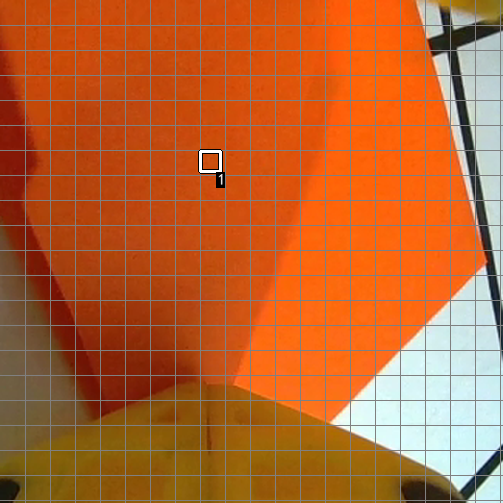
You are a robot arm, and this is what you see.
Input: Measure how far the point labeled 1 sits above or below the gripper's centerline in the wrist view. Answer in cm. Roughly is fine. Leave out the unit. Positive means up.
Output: 3
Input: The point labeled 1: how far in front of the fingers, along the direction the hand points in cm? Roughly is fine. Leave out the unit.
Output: 2
